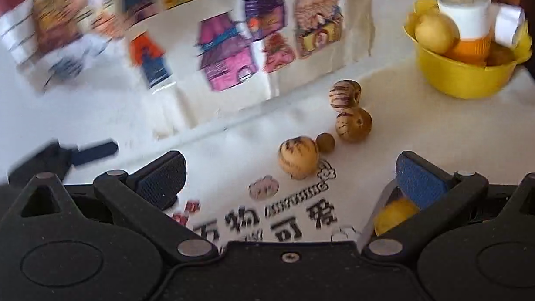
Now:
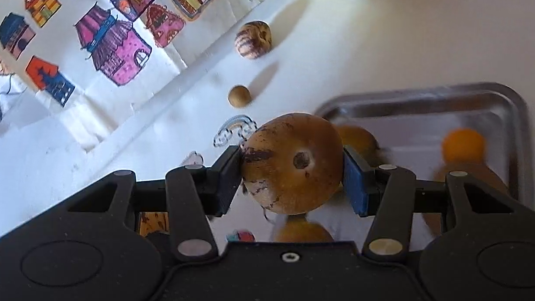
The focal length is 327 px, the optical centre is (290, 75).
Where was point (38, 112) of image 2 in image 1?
[121, 82]
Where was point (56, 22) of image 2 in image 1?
[184, 11]
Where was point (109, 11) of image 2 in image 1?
[236, 22]
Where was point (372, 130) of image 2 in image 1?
hidden
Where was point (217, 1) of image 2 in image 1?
[325, 50]
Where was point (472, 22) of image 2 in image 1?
[519, 148]
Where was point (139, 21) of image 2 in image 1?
[259, 43]
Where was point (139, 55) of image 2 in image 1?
[244, 71]
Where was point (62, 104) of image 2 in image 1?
[149, 85]
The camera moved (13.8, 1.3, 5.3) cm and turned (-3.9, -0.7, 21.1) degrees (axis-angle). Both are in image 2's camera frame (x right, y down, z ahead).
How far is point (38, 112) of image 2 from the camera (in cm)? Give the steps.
In image 1: (121, 82)
Lens distortion: too large to triangulate
Depth ≈ 34.5 cm
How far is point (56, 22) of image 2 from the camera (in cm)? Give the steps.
In image 1: (184, 11)
Lens distortion: too large to triangulate
Depth ≈ 32.0 cm
